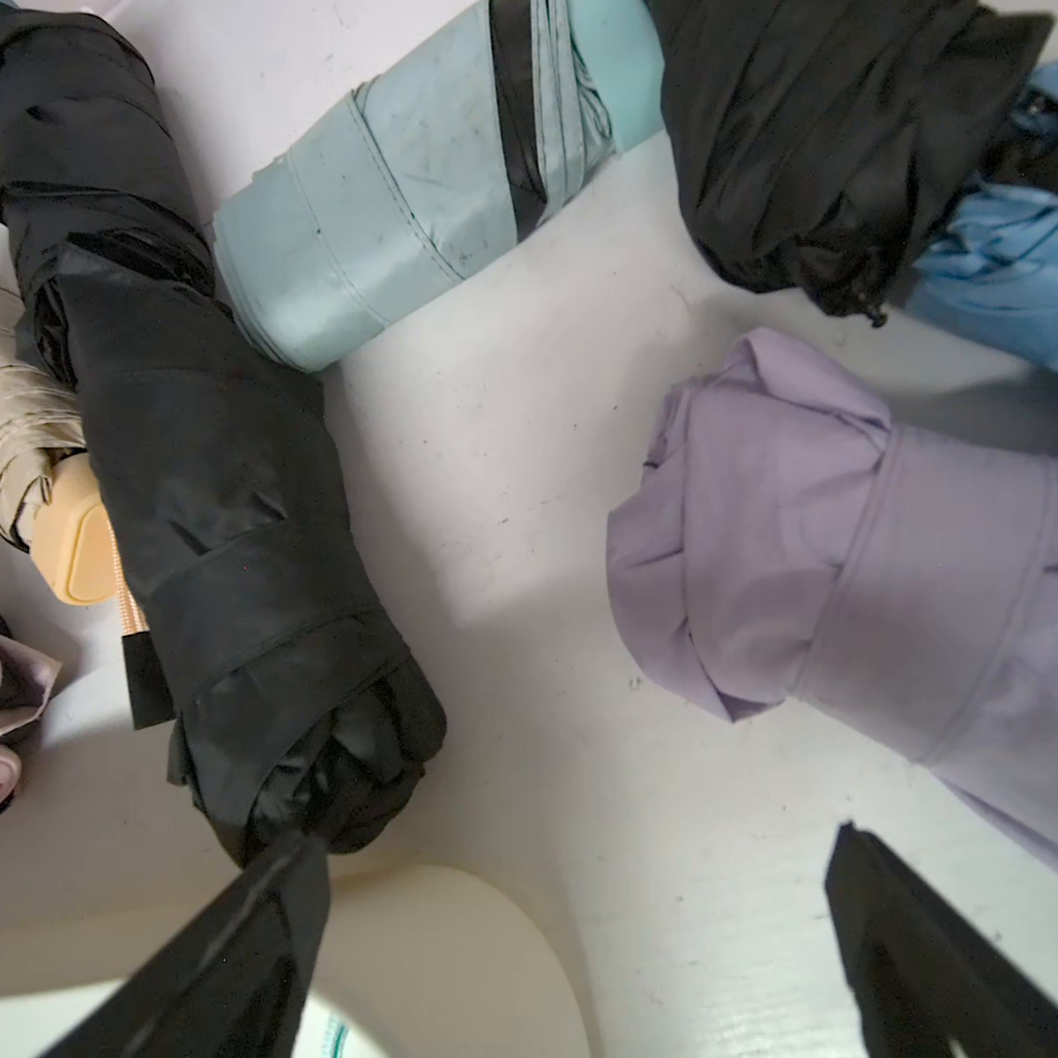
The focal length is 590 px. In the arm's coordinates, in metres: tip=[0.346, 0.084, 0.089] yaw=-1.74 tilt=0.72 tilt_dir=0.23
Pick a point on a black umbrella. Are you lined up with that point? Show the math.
Black umbrella: pixel (307, 707)
Where the gripper would land if lowered vertically: (661, 768)
Gap right in the picture ≈ -0.080 m
Gap up in the picture ≈ 0.017 m
Picture right, in the arm's axes = (cos(yaw), sin(yaw)) = (cos(-1.74), sin(-1.74)) = (-0.168, -0.986)
Picture up, in the arm's axes = (-sin(yaw), cos(yaw)) = (0.986, -0.168)
Move = gap right × picture right + gap up × picture up = -0.080 × (-0.168, -0.986) + 0.017 × (0.986, -0.168) = (0.030, 0.076) m
Target = tip + move = (0.346, 0.084) + (0.030, 0.076) = (0.376, 0.160) m
Distance to move = √(0.030² + 0.076²) = 0.082 m
Lined up (within 0.02 m)? 0.082 ≥ 0.02, so no
